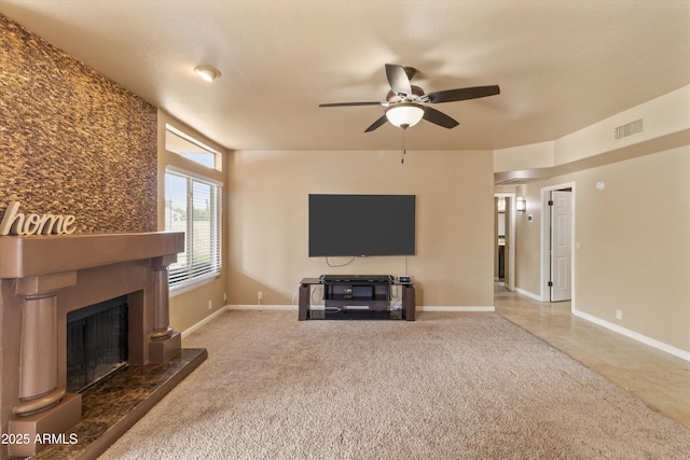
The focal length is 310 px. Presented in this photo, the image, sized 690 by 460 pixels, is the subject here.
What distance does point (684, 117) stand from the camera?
274 centimetres

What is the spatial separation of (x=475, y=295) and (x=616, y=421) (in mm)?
2832

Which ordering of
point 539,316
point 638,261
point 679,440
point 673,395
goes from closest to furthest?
point 679,440 → point 673,395 → point 638,261 → point 539,316

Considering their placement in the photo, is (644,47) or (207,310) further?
(207,310)

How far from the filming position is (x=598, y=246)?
4277mm

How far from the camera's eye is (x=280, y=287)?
4.97m

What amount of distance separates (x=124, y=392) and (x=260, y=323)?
6.65 feet

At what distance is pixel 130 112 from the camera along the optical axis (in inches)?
112

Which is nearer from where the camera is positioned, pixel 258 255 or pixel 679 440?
pixel 679 440

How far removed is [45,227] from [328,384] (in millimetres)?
2258

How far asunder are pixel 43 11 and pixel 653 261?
573 cm

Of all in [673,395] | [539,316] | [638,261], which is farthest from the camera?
[539,316]

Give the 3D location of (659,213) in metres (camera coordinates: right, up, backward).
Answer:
(3.51, 0.18, -3.46)

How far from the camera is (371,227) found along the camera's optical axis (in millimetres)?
4781

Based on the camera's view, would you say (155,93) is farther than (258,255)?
No

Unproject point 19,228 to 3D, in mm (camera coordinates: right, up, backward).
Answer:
(-1786, 6, -1703)

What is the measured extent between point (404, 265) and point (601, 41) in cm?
352

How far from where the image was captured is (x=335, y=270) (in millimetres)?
4961

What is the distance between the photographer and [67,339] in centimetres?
218

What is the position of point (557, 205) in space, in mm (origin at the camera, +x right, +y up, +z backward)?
(3820, 445, -5562)

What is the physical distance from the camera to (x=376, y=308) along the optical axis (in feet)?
14.9

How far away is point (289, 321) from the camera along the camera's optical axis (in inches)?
173

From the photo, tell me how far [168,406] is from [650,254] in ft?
16.7
